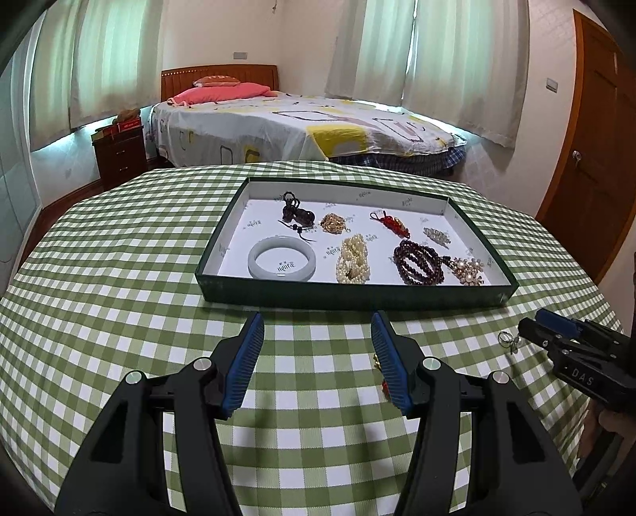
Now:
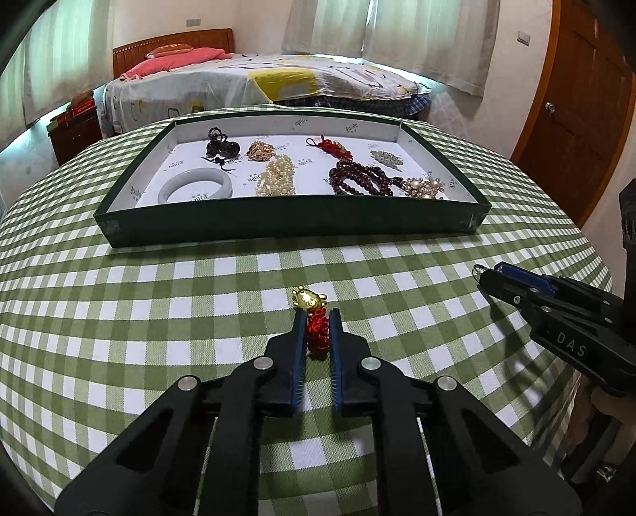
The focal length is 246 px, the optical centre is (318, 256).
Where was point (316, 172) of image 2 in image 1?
[381, 248]
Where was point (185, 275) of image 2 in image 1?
[286, 337]
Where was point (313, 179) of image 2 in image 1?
[380, 255]
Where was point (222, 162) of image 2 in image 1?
[299, 229]
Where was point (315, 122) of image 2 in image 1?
[376, 195]
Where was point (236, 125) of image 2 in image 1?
[307, 190]
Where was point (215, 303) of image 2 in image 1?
[315, 363]
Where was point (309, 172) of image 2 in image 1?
[375, 247]
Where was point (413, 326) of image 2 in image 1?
hidden
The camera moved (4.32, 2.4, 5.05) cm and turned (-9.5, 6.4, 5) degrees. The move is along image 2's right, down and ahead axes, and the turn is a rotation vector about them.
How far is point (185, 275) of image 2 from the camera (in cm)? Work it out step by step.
In image 1: (286, 337)
Lens distortion: too large to triangulate
Depth by eye ≈ 14.1 cm
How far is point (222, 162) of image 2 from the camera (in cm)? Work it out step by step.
In image 1: (299, 229)
Lens distortion: too large to triangulate
Depth by eye ≈ 23.4 cm
